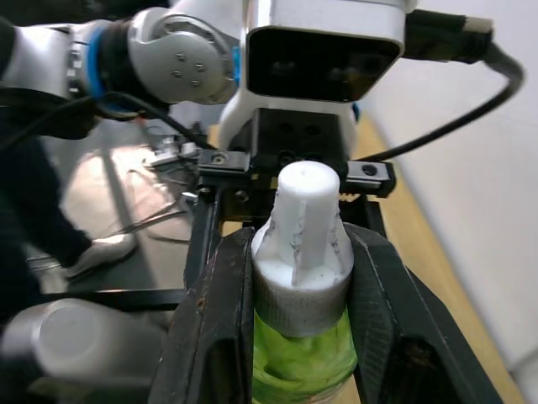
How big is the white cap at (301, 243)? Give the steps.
Physical size ≈ 4.3 cm
Edges: (298, 162), (306, 336)
Apparent size = √((306 − 298)² + (336 − 162)²) = 174 px
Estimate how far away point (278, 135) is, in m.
0.125
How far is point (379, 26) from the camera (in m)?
0.084
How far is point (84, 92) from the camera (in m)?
0.227
